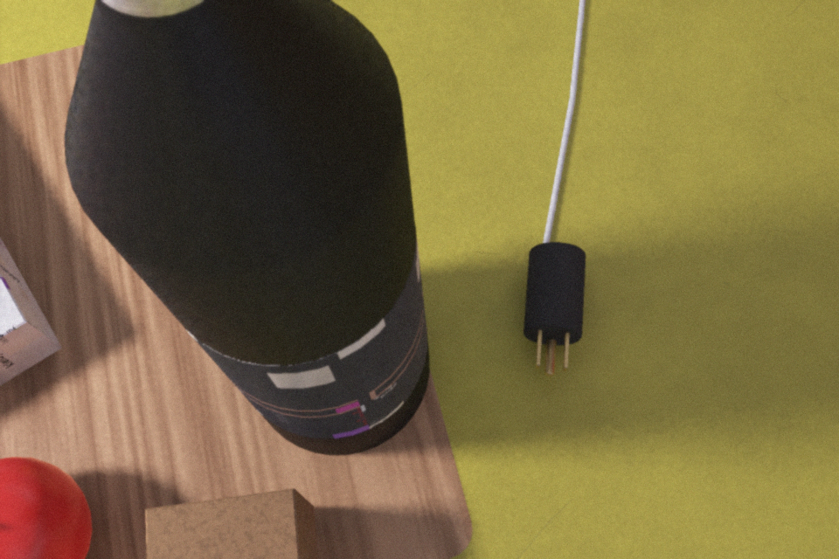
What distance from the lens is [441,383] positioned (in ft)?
1.487

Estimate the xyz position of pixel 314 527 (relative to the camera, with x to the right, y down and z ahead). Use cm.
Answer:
(-4.8, 11.3, 42.4)

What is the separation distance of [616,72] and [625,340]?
0.154m

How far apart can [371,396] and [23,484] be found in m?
0.154

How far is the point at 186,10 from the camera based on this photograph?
17.8cm

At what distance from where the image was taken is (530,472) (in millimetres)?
436

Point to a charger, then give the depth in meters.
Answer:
(554, 300), 0.434 meters

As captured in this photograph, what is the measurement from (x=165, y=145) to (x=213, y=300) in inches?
2.07

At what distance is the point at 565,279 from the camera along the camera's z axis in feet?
1.435

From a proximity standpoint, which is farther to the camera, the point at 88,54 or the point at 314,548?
the point at 314,548

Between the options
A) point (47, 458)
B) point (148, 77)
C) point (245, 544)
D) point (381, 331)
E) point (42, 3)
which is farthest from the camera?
point (42, 3)

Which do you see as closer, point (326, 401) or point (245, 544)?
point (326, 401)

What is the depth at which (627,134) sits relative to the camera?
0.498m

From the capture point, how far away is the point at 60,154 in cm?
50.8

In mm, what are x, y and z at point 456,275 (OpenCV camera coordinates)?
(19, -2, 473)

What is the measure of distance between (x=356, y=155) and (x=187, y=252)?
0.046 meters

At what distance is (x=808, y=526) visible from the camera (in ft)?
1.385

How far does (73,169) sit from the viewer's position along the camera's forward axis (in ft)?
0.758
